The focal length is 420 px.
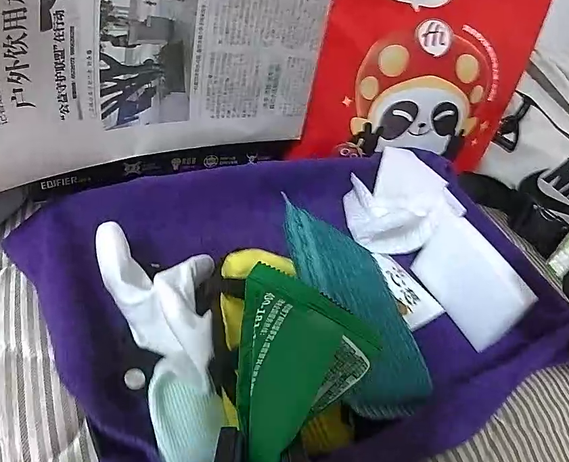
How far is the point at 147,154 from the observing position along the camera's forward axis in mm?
272

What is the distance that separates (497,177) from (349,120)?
0.679ft

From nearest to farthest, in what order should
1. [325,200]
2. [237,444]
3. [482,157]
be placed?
1. [237,444]
2. [325,200]
3. [482,157]

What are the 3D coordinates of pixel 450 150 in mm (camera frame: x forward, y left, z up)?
(404, -171, 91)

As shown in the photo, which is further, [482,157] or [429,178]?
[482,157]

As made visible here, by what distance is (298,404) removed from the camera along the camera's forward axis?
0.108m

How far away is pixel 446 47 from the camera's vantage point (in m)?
0.321

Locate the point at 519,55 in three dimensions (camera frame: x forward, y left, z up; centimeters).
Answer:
(34.7, -23.4, 19.2)

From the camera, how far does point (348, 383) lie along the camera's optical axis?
0.411 feet

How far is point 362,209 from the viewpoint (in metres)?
0.310

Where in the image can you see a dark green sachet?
[290,364]

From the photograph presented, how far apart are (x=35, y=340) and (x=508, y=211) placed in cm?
46.6

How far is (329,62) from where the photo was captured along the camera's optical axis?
0.995 feet

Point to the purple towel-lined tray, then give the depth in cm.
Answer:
(74, 243), 22.5 cm

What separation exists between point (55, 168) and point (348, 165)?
0.222 metres

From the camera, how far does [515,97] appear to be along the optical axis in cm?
39.0

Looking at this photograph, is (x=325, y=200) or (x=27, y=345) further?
(x=325, y=200)

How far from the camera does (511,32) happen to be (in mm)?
328

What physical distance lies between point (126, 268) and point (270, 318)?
0.322 feet

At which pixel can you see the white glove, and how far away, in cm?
(155, 297), 19.0 cm
